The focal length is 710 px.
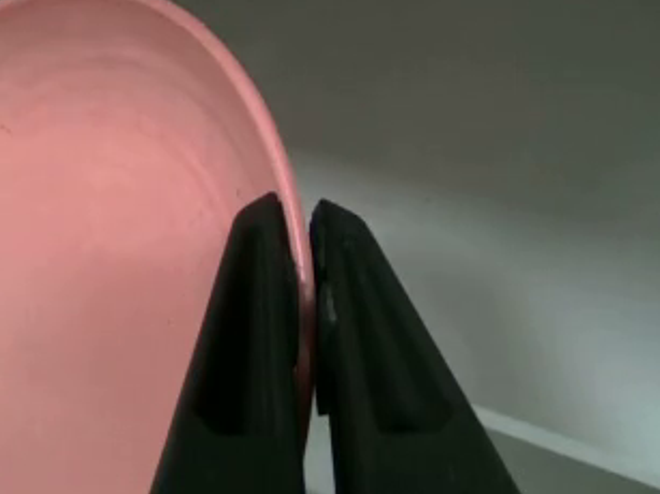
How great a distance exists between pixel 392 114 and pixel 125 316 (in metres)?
0.163

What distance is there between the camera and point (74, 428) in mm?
149

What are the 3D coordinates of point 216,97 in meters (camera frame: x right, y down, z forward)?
(-0.022, -0.028, 0.130)

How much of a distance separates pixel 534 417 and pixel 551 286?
4.3 cm

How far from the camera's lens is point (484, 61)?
0.927 feet

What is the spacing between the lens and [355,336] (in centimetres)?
9.2

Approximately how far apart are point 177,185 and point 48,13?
50mm

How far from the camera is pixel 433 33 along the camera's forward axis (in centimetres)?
29.3

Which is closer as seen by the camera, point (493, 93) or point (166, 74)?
point (166, 74)

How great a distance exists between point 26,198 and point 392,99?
0.533 ft

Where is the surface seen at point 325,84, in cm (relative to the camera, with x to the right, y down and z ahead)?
(-0.2, -6.7, 29.1)

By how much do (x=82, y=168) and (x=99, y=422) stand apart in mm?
56

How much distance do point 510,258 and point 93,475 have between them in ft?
0.507

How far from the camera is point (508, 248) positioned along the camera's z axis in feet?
0.805

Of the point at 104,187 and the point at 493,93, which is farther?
the point at 493,93

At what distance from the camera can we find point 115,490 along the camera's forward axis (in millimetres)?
141

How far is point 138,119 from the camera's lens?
0.477ft

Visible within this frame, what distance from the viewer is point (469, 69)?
0.282 meters

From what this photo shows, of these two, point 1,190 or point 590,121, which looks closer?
point 1,190

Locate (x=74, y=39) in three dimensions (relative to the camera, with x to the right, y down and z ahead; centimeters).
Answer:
(-5.6, -4.5, 14.8)

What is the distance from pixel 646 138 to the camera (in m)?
0.256
